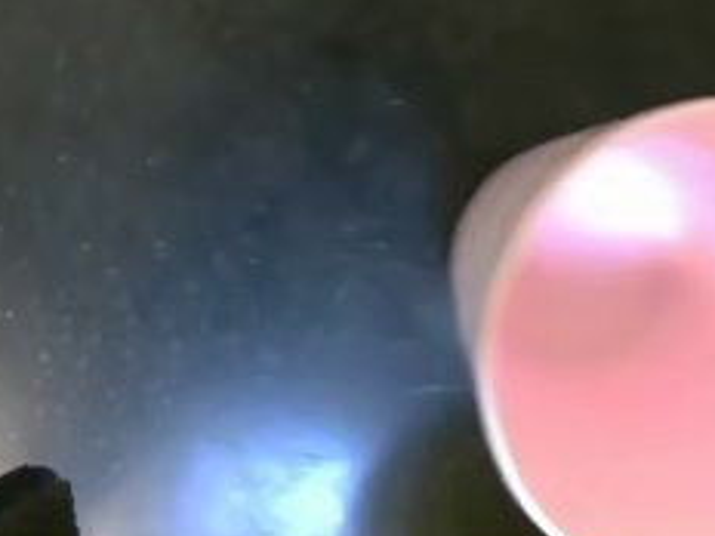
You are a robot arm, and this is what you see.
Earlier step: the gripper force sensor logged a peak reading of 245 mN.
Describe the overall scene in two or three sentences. A cup-like object with a pink interior and a paler outside sits at the right, cut off by the edge of the frame. The surface around it is dark, with a bright bluish-white reflection near the bottom. A small black shape pokes in at the lower left corner.
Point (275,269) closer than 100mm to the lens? No.
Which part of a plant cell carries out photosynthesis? The chloroplast
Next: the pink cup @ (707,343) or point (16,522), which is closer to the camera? point (16,522)
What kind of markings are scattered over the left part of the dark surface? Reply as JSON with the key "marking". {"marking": "small pale specks"}
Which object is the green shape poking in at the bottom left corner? It's black, not green; unclear what it is.
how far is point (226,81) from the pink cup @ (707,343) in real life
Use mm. 113
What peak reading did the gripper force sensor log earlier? The gripper force sensor logged a peak of 245 mN.
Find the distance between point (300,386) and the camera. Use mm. 223
